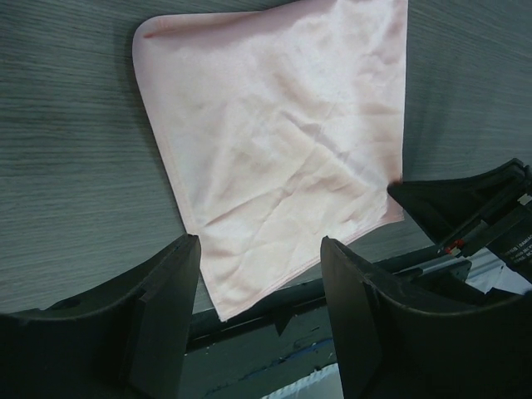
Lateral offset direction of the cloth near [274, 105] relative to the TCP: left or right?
right

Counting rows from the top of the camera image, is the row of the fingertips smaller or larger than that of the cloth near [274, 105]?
larger

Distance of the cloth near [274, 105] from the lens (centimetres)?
26 cm

